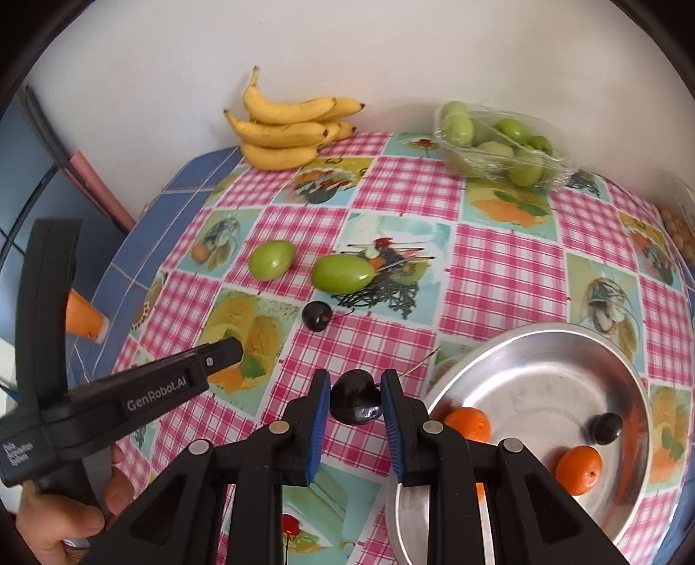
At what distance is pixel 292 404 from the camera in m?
0.097

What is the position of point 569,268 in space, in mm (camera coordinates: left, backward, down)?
(-221, -205, -39)

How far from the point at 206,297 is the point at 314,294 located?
0.480 ft

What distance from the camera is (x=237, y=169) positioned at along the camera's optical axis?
435 millimetres

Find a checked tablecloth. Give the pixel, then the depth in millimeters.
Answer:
(500, 270), 224 millimeters

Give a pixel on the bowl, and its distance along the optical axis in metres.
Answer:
(534, 343), 0.166 metres

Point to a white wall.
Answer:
(174, 87)

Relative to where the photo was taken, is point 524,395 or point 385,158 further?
point 385,158

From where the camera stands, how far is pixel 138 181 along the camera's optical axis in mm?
730

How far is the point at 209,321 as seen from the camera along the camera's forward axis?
10.86 inches

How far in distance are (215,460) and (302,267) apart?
231mm

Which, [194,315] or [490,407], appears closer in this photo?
[490,407]

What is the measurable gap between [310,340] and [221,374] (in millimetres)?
102

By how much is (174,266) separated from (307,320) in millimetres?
270

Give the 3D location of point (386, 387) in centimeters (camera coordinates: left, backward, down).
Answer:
(-1.4, -10.4, 3.3)

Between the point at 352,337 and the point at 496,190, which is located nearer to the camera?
the point at 352,337

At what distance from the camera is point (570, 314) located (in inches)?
7.38

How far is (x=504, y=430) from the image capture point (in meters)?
0.165

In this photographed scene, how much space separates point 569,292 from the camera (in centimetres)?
19.6

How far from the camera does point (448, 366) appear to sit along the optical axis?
0.656 feet
